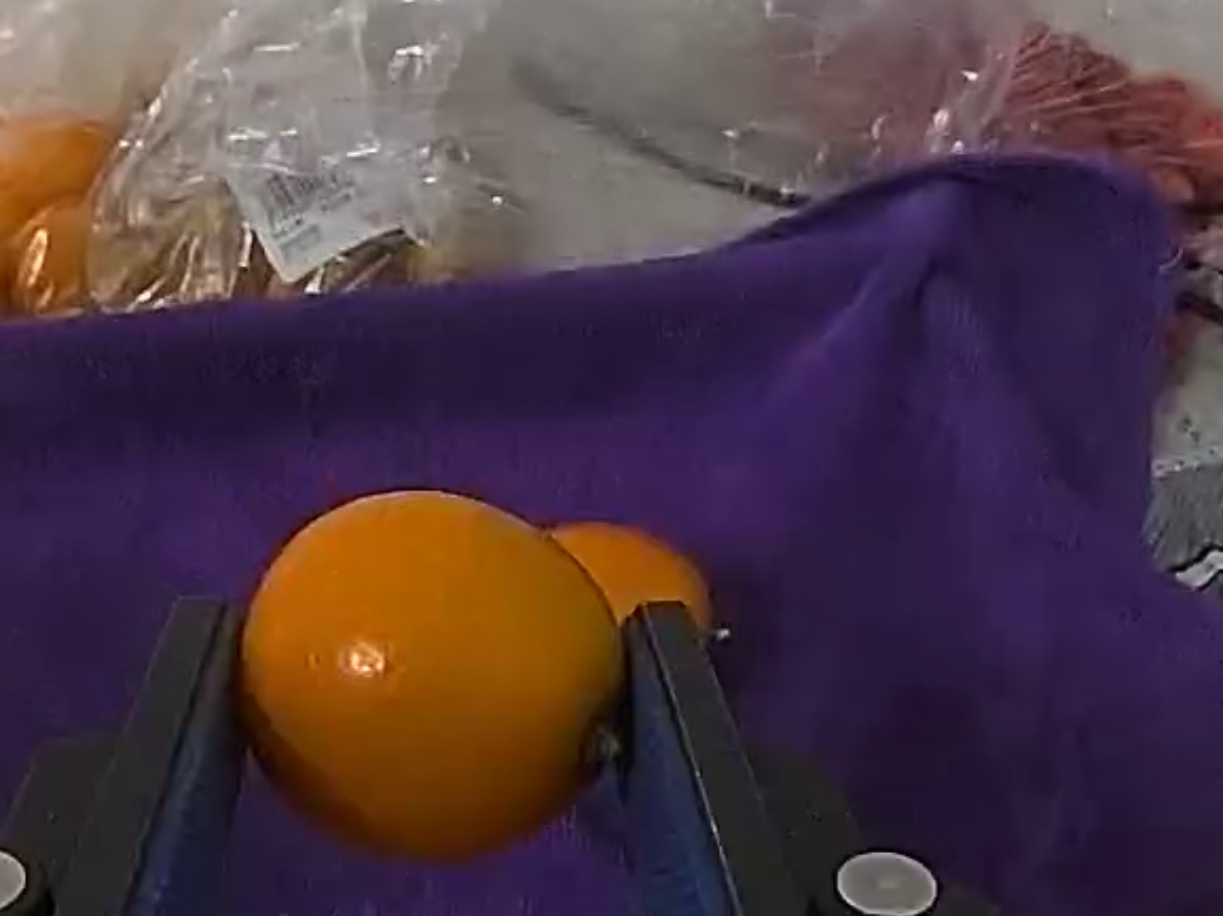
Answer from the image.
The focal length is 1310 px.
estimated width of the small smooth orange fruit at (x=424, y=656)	31 mm
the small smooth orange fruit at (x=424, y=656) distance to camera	100 mm
